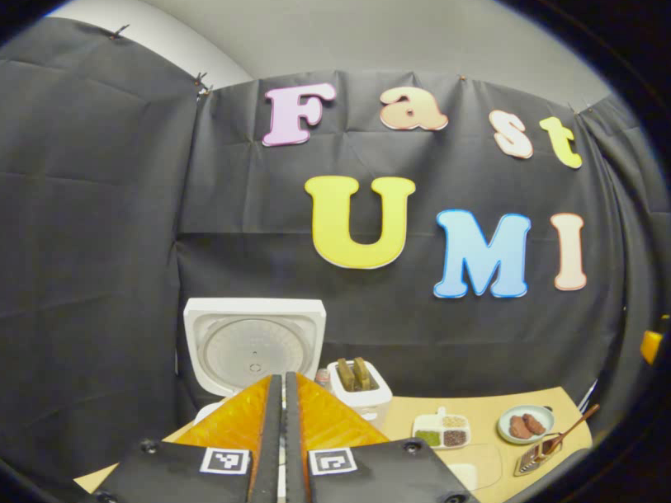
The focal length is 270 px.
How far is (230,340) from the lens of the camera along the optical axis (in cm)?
45.2

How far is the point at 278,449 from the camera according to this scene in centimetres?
5.9

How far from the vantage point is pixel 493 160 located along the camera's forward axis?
2.684 ft

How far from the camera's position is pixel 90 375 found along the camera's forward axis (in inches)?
18.06

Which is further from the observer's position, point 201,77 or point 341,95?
point 201,77

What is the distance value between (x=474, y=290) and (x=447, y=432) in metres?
0.523

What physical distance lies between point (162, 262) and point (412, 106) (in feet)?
4.036

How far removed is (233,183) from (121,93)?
68.1cm

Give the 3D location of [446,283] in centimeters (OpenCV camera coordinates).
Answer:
(38.1, 11.6, 83.8)

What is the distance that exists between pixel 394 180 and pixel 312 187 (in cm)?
28.6

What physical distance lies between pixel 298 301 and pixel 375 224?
0.488m

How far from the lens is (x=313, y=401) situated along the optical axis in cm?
9.8

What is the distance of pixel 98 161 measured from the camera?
21.99 inches

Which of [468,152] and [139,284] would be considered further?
[468,152]

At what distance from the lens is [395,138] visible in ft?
2.938

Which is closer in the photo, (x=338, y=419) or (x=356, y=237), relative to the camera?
(x=338, y=419)

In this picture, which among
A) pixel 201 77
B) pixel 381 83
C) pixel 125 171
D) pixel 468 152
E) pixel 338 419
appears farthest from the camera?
pixel 201 77

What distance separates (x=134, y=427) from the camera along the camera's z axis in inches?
21.49

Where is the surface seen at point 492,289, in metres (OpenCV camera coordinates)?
(0.559, 0.140, 0.800)

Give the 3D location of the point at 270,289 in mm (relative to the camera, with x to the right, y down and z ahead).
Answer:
(-229, 155, 904)

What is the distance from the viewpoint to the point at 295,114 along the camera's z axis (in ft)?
3.196

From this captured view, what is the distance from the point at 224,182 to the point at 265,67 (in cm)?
266.0

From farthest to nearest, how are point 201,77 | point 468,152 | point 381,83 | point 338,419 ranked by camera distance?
point 201,77
point 381,83
point 468,152
point 338,419
